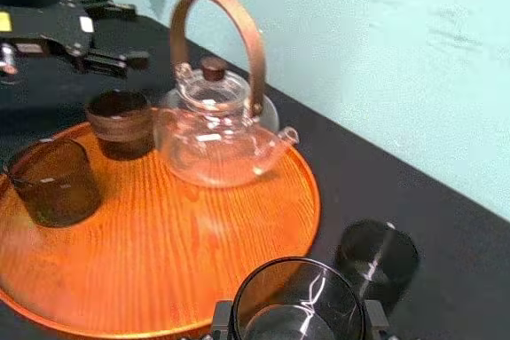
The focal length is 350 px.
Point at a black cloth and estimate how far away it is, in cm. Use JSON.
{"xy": [480, 282], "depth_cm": 33.5}
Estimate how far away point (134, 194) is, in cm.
37.5
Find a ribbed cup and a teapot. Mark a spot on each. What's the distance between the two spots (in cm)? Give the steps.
Ribbed cup: pixel (120, 123), depth ≈ 37.8 cm
Teapot: pixel (221, 136), depth ≈ 35.2 cm
Offset in the image plane ≈ 11.7 cm
Depth offset = 37.8 - 35.2 = 2.6 cm
Distance = sqrt(offset in the image plane^2 + depth offset^2) = sqrt(11.7^2 + 2.6^2) = 12.0 cm
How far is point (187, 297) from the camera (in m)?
0.291
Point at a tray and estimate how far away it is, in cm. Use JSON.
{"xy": [177, 256], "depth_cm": 32.1}
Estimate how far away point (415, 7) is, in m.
0.387
